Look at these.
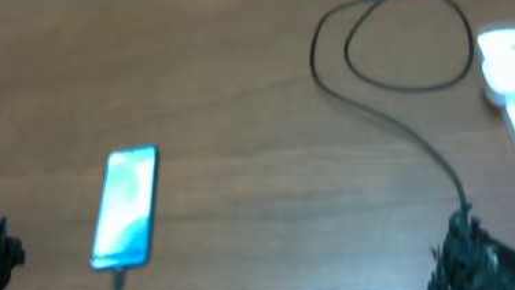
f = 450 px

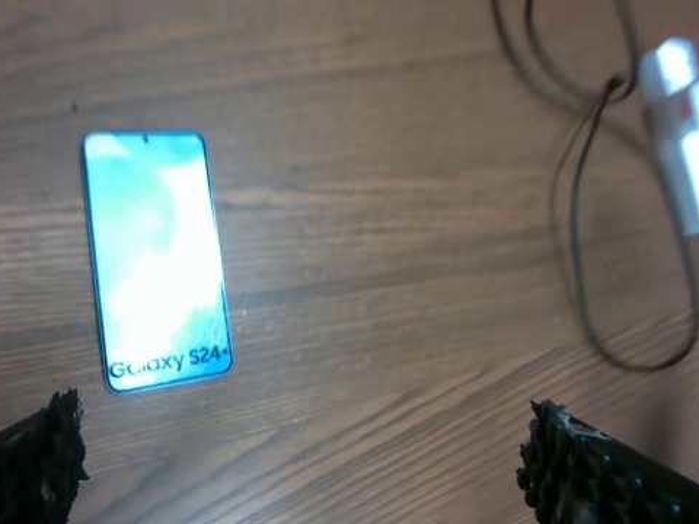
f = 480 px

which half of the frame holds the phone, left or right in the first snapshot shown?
left
